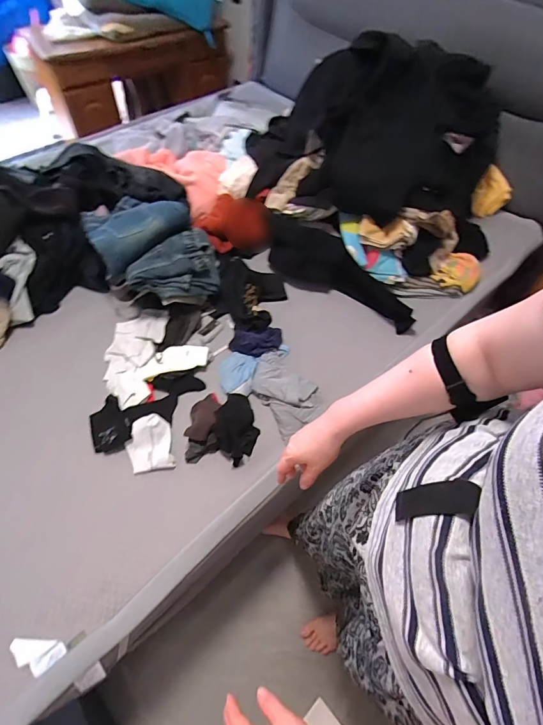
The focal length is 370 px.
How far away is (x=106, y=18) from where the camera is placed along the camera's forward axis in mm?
1844

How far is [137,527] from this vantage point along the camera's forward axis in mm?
862

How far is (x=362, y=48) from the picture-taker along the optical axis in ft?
3.347

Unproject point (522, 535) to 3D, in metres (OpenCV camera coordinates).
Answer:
(0.157, 0.108, 0.232)

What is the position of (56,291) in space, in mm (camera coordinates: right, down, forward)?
(-685, -227, 1187)

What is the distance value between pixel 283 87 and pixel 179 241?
1.572 m

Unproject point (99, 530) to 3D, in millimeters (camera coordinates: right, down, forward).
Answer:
(-391, 383, 850)

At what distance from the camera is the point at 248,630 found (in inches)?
47.12

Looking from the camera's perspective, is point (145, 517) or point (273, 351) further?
point (273, 351)

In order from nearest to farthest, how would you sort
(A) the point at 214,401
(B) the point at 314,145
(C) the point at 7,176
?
(A) the point at 214,401, (B) the point at 314,145, (C) the point at 7,176

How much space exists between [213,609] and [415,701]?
1.046 metres

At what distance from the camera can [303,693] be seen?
1.113m

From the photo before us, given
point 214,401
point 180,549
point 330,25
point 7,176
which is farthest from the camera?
point 330,25

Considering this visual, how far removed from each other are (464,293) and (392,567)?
1172mm

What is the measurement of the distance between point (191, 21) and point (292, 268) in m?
1.782

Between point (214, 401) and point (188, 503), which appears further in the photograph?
point (214, 401)

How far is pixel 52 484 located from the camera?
89.5 cm

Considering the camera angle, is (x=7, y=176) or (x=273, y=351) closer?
(x=273, y=351)

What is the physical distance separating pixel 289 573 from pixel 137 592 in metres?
0.652

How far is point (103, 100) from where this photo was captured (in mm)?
2091

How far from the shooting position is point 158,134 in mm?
1700

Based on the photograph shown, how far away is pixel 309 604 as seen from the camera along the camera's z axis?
4.021 feet

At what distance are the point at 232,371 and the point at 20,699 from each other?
790mm
